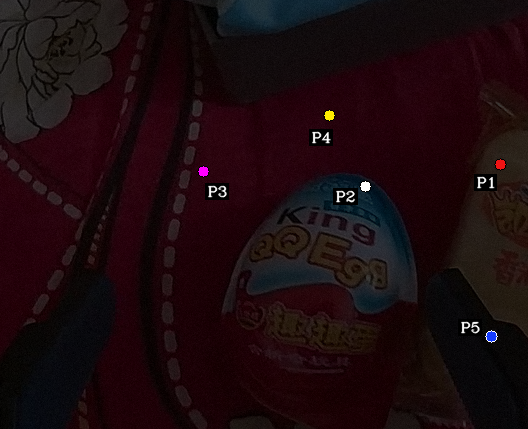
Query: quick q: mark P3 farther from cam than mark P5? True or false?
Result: True.
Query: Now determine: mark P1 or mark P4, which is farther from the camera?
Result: Mark P4.
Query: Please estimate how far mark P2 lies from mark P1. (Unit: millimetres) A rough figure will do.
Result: 42 mm.
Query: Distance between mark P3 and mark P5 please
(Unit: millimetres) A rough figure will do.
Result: 104 mm.
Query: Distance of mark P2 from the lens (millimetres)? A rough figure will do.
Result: 133 mm.
